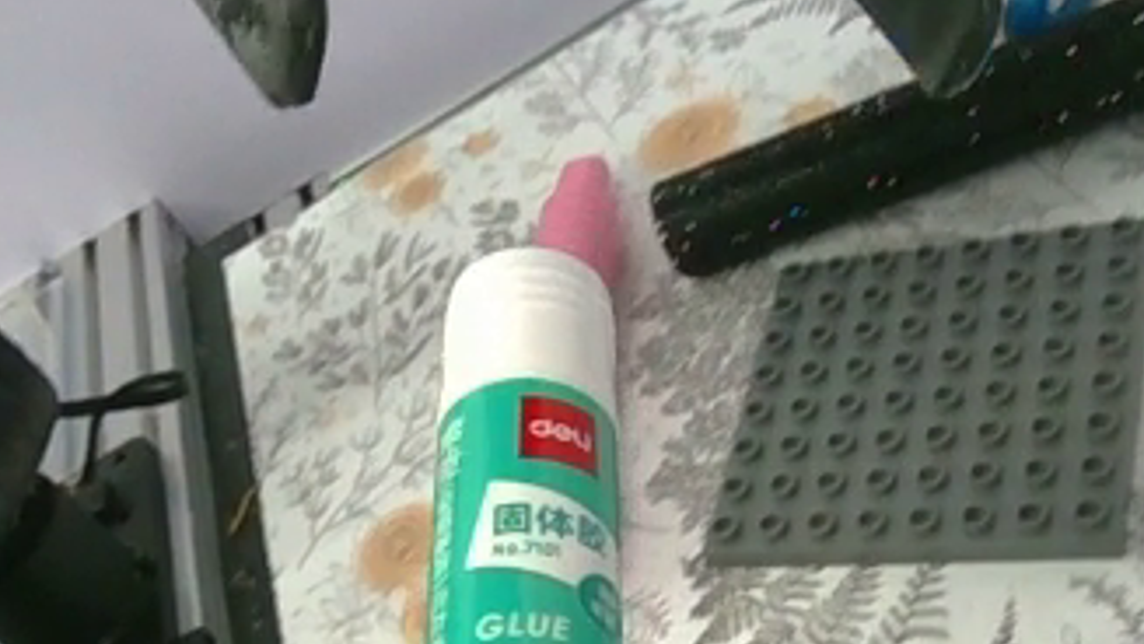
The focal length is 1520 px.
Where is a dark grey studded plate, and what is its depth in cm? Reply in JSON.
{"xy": [935, 442], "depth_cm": 46.4}
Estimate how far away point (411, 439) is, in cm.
60.5
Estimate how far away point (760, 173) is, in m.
0.549
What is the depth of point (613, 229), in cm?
60.8
